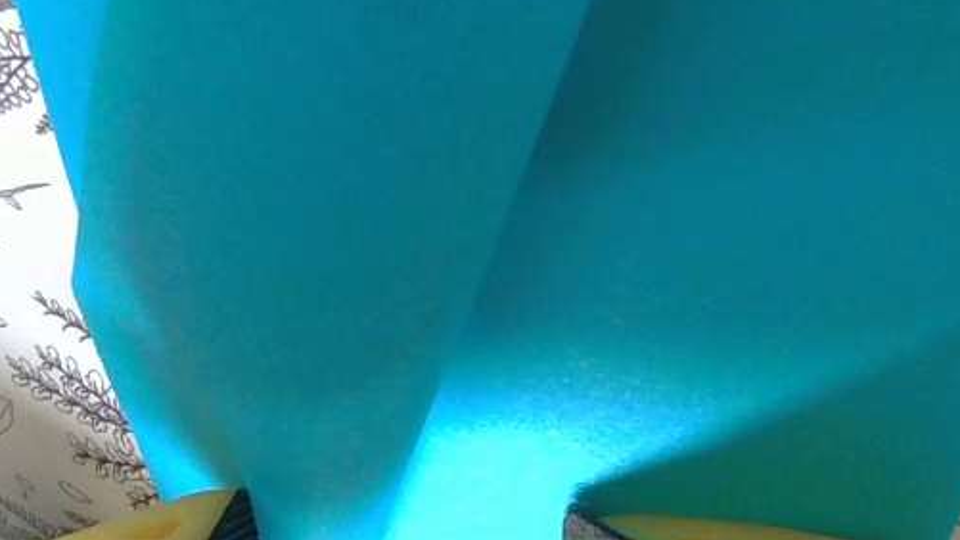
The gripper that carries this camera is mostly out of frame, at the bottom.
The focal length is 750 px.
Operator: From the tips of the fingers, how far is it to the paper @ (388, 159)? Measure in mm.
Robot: 49 mm
